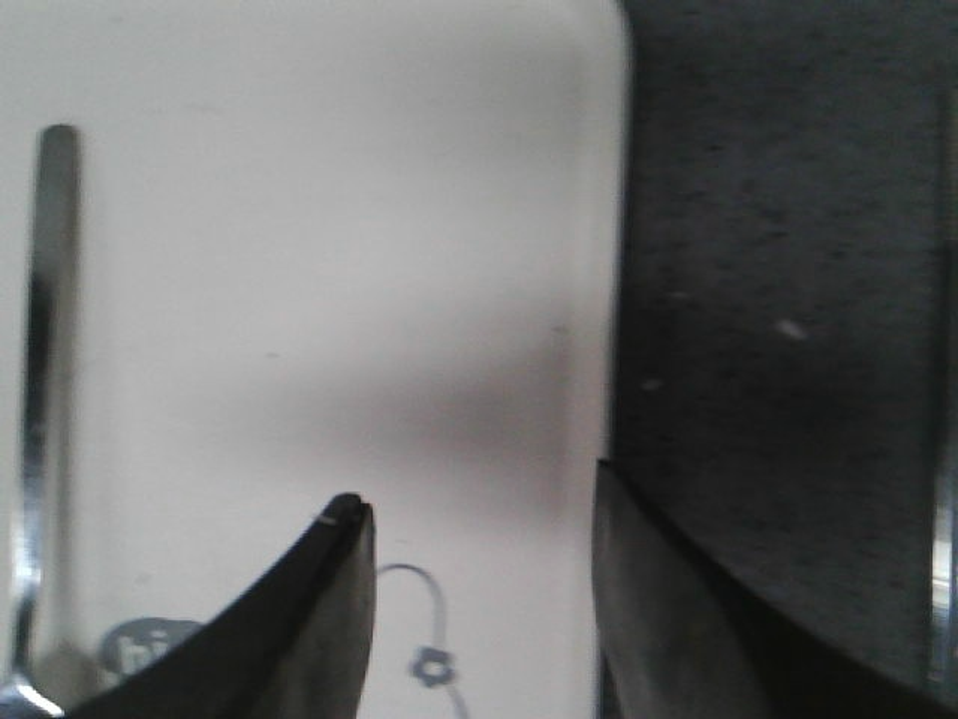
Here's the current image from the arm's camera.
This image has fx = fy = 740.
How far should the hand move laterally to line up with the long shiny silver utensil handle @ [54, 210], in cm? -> Left 11.0cm
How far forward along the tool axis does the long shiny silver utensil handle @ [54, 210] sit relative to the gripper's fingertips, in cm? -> 9.0cm
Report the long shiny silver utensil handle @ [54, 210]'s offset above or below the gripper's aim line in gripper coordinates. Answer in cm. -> Up 3.6cm
